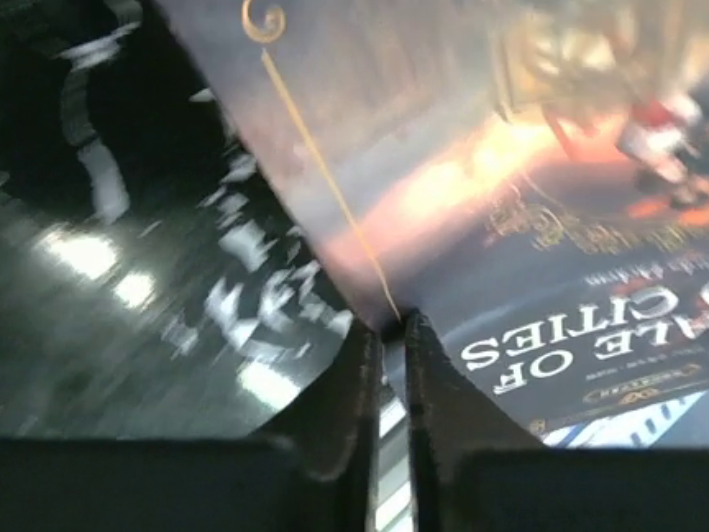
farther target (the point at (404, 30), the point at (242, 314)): point at (242, 314)
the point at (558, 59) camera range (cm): 10.5
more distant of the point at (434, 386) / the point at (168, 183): point at (168, 183)
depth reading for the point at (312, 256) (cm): 18.7
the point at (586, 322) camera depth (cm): 15.0
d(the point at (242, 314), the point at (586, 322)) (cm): 9.5
